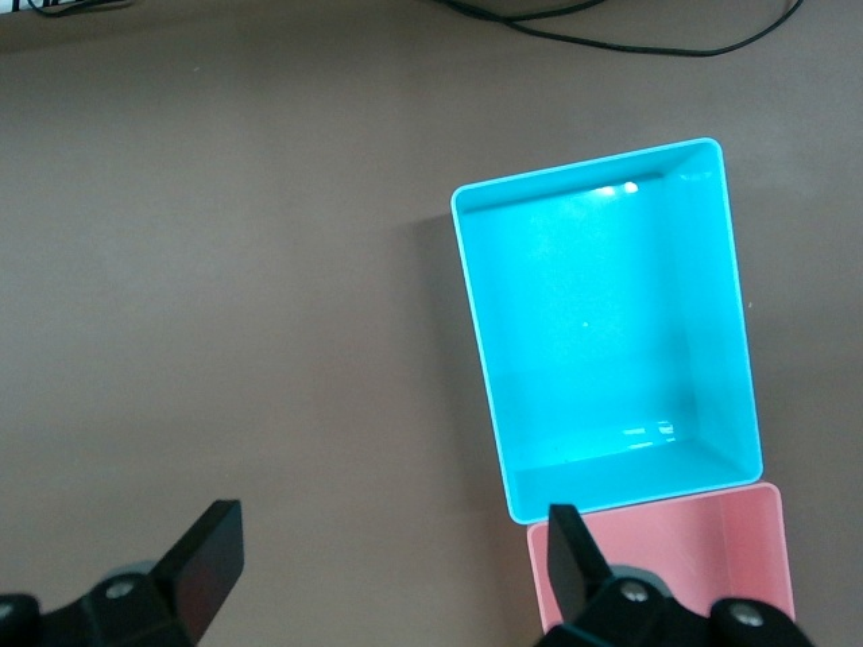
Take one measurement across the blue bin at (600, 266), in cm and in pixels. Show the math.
True size ≈ 25.4 cm
Edge pixels: (480, 355), (740, 308)
Size in pixels = √((740 − 480)² + (355 − 308)²) = 264 px
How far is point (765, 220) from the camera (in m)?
0.547
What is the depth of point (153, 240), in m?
0.560
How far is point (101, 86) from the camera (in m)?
0.544
